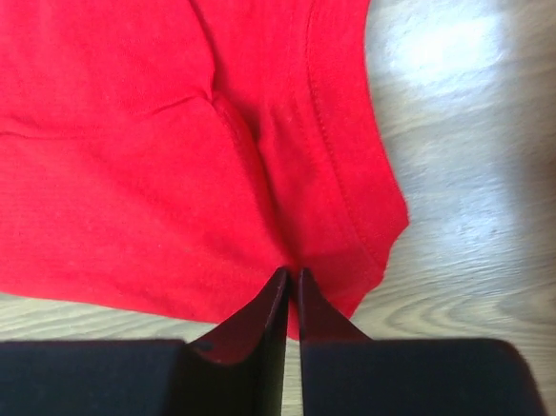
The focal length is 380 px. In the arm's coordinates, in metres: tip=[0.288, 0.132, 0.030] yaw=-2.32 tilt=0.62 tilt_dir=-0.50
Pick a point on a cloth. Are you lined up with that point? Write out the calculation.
Cloth: at (192, 148)
Spot straight below the gripper: (299, 263)
Offset right in the picture ≈ -0.042 m
Offset up in the picture ≈ 0.050 m
Picture right, in the arm's axes = (cos(yaw), sin(yaw)) = (cos(-2.32), sin(-2.32)) = (-0.681, -0.732)
Picture up, in the arm's axes = (-sin(yaw), cos(yaw)) = (0.732, -0.681)
Move = offset right * picture right + offset up * picture up = -0.042 * (-0.681, -0.732) + 0.050 * (0.732, -0.681) = (0.065, -0.003) m
Target = tip + move = (0.288, 0.132) + (0.065, -0.003) = (0.353, 0.129) m
Distance to move = sqrt(0.065^2 + (-0.003)^2) = 0.065 m
Lined up (within 0.02 m)? 0.065 >= 0.02, so no
